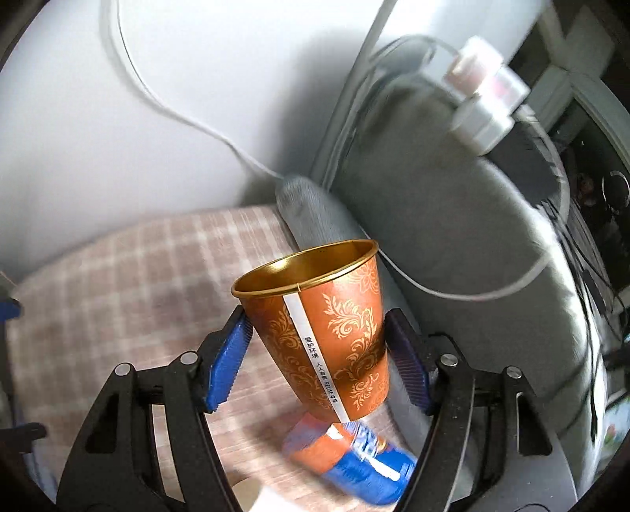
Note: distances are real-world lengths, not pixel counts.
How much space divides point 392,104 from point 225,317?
218 mm

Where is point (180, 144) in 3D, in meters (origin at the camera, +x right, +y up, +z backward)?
(-0.117, 0.090, -0.171)

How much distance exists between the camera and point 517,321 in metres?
0.123

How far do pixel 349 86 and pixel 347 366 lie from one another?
0.744 feet

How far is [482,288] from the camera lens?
14.8 cm

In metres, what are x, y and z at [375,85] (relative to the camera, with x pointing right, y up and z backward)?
(0.056, 0.157, -0.190)

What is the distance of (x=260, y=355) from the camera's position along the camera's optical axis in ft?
0.534

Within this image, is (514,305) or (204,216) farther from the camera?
(204,216)

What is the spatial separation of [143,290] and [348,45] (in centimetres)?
25.9

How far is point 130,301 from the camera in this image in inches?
5.66

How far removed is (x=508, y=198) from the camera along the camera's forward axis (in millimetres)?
119

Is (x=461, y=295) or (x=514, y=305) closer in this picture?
(x=514, y=305)

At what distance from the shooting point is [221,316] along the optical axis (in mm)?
167

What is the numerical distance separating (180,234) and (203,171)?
69 millimetres

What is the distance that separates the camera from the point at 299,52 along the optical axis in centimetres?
14.2

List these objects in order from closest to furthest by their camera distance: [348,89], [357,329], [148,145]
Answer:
[357,329] < [148,145] < [348,89]

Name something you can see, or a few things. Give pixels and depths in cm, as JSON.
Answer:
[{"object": "checked bed cover", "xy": [129, 284], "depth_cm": 15.0}, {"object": "orange cup", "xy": [329, 335], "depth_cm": 8.0}]

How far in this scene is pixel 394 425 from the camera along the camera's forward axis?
0.528 feet
